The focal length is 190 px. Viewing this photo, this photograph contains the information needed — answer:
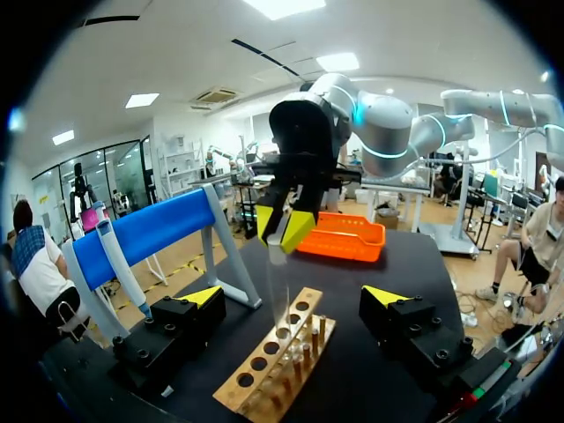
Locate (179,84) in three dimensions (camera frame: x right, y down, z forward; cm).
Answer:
(-189.9, -232.4, 214.0)

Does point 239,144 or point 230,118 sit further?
point 239,144

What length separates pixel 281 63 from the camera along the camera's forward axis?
2268 millimetres

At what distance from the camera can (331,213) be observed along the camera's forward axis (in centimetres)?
65.4

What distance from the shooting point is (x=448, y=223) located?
233.2cm

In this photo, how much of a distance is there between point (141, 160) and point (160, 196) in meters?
1.525

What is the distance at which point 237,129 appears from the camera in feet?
18.109

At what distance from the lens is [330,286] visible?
1.415ft

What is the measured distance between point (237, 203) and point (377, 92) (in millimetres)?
3997

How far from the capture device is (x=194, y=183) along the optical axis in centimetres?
307.0

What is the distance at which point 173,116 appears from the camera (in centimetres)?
355.7

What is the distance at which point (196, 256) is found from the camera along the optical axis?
2.070m

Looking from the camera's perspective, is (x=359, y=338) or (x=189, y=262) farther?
(x=189, y=262)

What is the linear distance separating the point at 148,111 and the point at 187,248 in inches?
133.25

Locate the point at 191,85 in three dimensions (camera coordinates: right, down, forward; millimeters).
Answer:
(-1797, -2442, 2402)

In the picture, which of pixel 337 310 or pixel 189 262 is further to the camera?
pixel 189 262

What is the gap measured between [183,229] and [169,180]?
14.487 ft

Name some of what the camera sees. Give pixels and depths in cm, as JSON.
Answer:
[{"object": "tube", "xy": [279, 296], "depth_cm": 19.5}, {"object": "rack", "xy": [265, 374], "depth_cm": 16.5}]
